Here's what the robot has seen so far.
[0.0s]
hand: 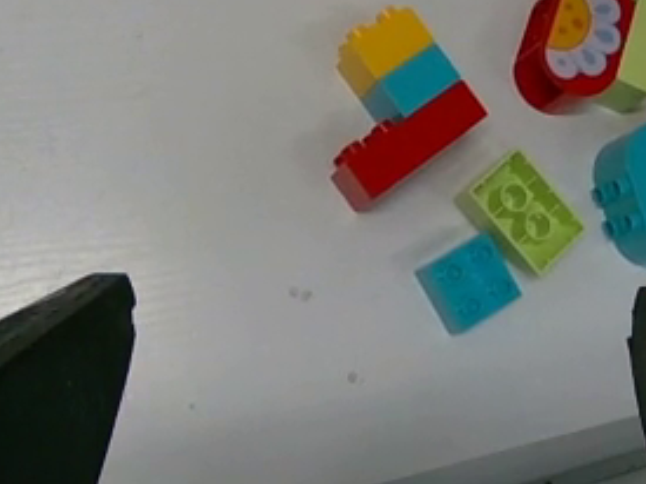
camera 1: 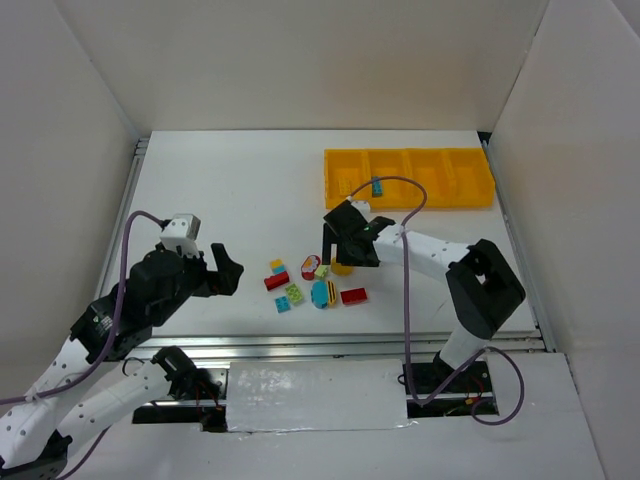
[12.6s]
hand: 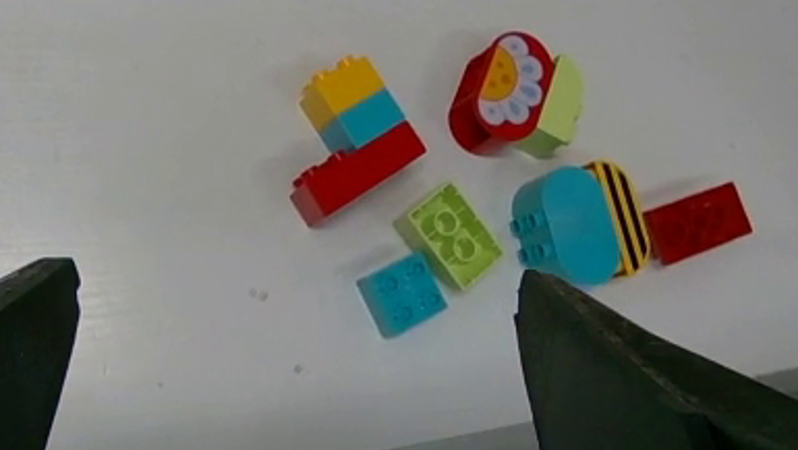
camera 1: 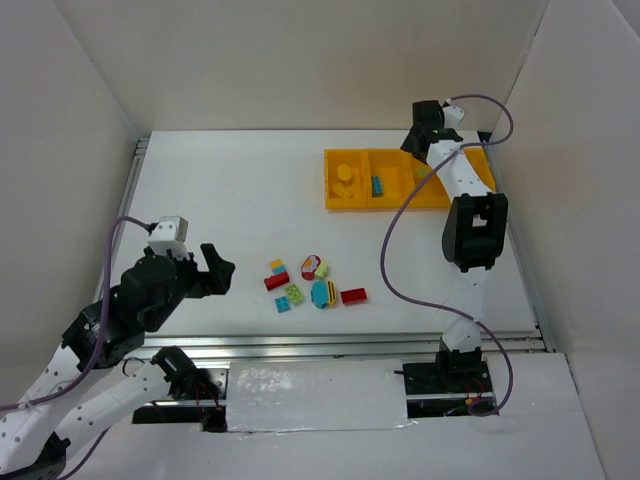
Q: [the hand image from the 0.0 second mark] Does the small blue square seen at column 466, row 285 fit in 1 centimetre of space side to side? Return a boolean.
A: False
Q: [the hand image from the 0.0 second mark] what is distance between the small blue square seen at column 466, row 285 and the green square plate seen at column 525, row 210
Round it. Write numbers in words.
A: Four centimetres
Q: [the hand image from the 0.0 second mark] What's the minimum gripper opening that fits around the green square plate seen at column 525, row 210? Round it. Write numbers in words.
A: Five centimetres
